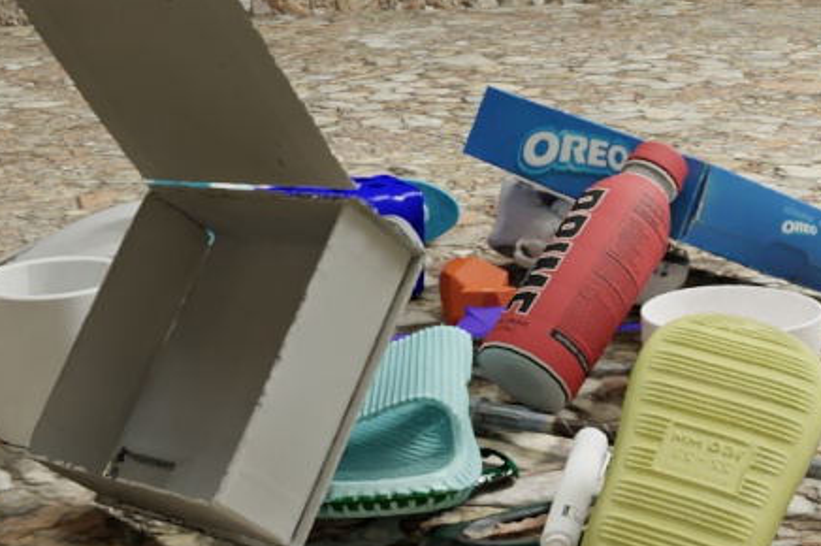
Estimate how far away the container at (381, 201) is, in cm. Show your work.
Edges: (272, 186), (421, 293)
Real span ≈ 13.2 cm
Span in the image = √((421 - 272)² + (293 - 186)²) = 183 px
Focal length ≈ 1730 px
Depth = focal length · real span / span in the image = 1730 · 13.2 / 183 = 124.8 cm
